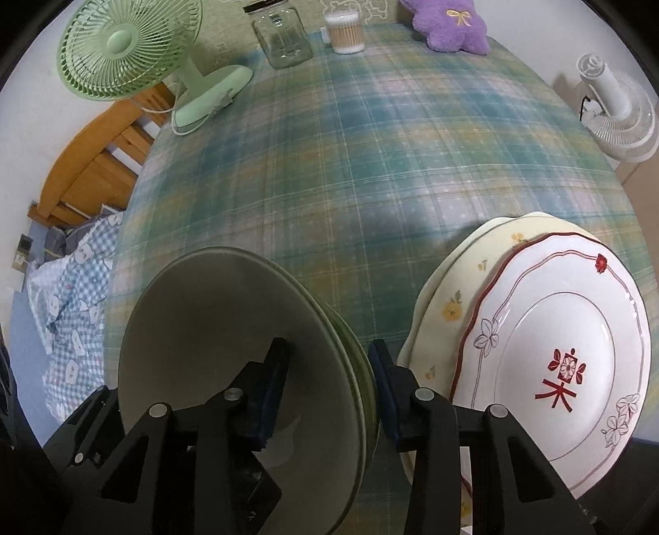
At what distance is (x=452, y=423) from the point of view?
0.197 feet

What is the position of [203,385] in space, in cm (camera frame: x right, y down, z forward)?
(-7.1, 5.9, 12.5)

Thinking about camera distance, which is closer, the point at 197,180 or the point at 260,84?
the point at 197,180

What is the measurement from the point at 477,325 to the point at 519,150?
209 mm

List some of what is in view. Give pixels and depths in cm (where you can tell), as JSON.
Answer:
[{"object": "plates", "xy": [555, 350]}, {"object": "tabletop", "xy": [370, 164], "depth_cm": 20.7}, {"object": "stacked green bowls", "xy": [230, 350], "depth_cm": 12.8}]

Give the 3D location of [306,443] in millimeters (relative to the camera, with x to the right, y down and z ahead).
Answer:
(-10, 78, 105)

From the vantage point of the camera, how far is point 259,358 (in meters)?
0.127

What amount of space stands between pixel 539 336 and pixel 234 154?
33.4 cm

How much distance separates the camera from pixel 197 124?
1.015 feet

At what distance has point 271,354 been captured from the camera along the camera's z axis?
10.1 cm

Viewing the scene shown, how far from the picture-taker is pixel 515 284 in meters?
0.110

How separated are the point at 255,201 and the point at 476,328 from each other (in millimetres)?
208

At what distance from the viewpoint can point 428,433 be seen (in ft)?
0.191

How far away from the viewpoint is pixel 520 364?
0.115m

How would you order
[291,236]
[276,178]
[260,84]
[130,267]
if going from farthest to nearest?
[260,84]
[130,267]
[276,178]
[291,236]

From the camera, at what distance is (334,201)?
204mm

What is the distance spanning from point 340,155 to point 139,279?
261 millimetres

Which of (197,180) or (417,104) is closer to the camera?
(417,104)
